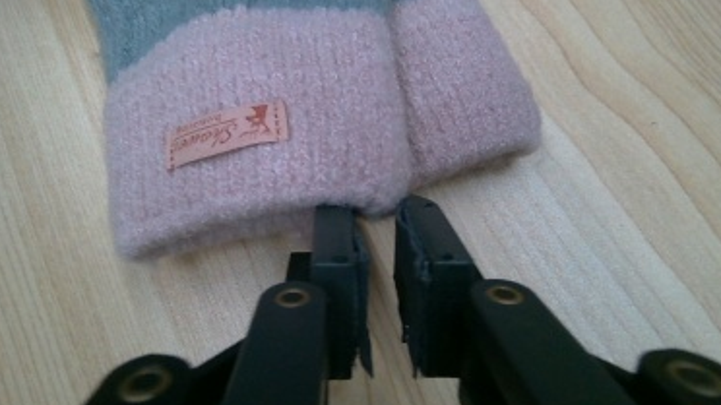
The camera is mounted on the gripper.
- Give me the range from the camera to the small orange tag near (229, 136).
- Approximately 91 millimetres.
- Need to know how long the small orange tag near (229, 136) is before moving on.
- Approximately 27 millimetres.
